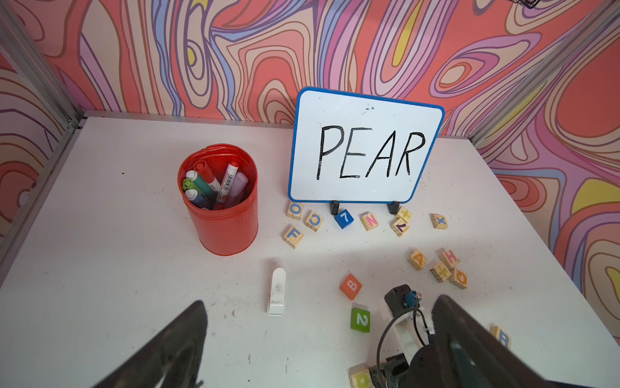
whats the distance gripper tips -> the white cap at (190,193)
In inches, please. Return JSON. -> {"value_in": 9.9}
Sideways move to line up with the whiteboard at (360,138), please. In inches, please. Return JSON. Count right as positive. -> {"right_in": 3.8}
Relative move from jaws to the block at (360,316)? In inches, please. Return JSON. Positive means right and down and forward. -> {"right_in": 3.4, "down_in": 10.2, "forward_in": 7.0}
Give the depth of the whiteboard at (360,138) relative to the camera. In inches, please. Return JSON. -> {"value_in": 16.6}
